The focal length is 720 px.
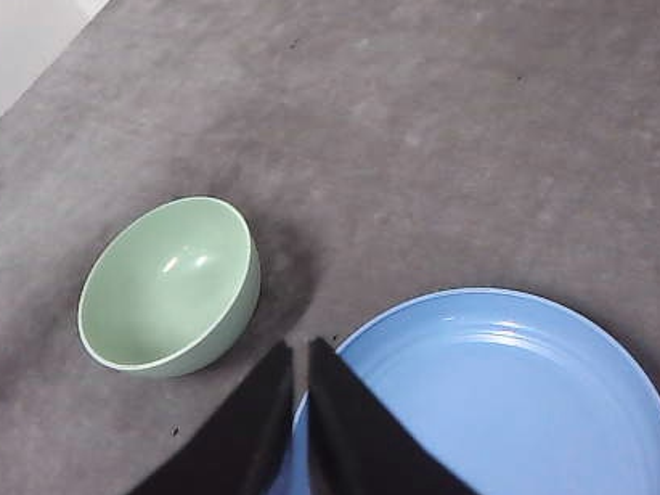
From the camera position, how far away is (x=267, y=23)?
71.3 cm

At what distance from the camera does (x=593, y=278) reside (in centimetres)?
43.2

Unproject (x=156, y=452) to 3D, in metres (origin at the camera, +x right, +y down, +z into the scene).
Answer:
(-0.113, 0.133, 0.481)

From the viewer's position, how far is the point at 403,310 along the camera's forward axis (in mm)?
436

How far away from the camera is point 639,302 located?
0.413 meters

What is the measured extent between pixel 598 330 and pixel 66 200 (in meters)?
0.493

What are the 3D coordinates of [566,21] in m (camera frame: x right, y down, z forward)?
(0.180, -0.173, 0.553)

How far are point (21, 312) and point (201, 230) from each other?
19.0cm

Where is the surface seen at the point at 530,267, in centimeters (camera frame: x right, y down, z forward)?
(12.2, 1.2, 45.1)

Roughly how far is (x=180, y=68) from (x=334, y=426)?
2.253 feet

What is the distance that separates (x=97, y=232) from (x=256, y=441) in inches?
22.83

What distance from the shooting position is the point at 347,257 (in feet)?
1.668

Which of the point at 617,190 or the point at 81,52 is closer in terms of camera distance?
the point at 617,190

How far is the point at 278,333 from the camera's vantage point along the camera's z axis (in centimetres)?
49.6

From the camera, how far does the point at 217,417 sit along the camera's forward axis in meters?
0.096

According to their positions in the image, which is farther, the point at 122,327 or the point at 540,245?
the point at 122,327

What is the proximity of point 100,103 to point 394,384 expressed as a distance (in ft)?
1.583

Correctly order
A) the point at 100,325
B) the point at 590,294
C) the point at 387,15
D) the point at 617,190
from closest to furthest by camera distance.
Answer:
1. the point at 590,294
2. the point at 617,190
3. the point at 100,325
4. the point at 387,15

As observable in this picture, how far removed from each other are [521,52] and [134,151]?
36.1 centimetres

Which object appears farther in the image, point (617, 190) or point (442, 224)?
point (442, 224)

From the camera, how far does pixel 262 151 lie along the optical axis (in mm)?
607

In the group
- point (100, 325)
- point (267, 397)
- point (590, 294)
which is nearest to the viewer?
point (267, 397)

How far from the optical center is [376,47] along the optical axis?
62.5cm
